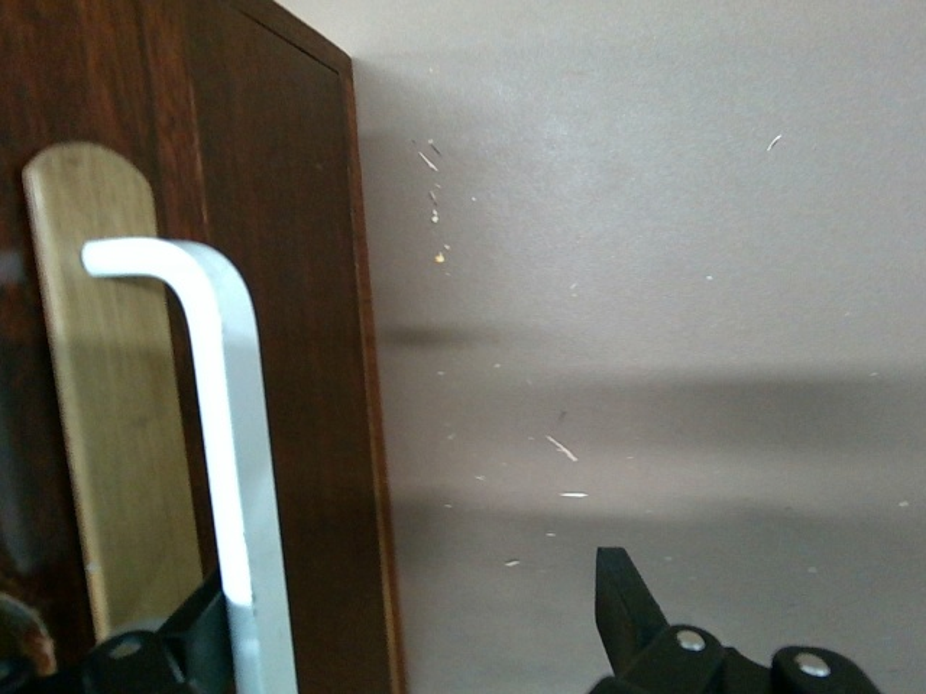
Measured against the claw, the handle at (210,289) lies left.
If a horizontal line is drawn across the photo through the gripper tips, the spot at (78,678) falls below it.
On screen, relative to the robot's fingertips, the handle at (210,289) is higher.
